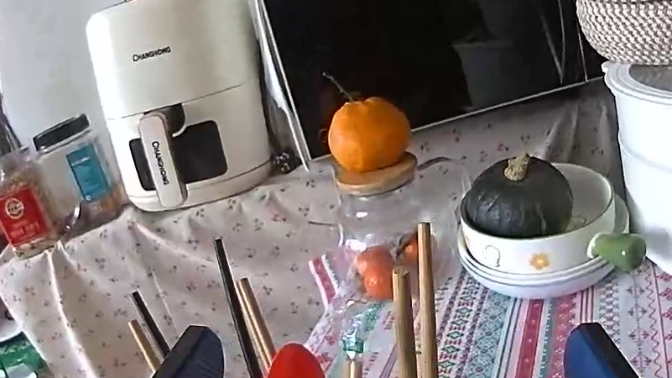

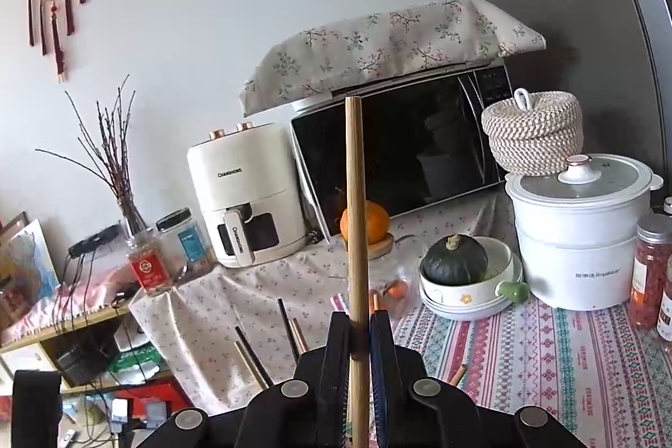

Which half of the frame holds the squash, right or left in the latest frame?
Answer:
right
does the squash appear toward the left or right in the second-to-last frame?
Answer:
right
